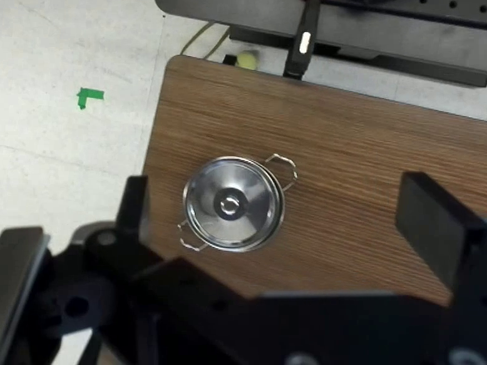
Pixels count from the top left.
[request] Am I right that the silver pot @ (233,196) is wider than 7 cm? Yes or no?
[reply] yes
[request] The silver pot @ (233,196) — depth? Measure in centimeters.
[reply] 49.1 cm
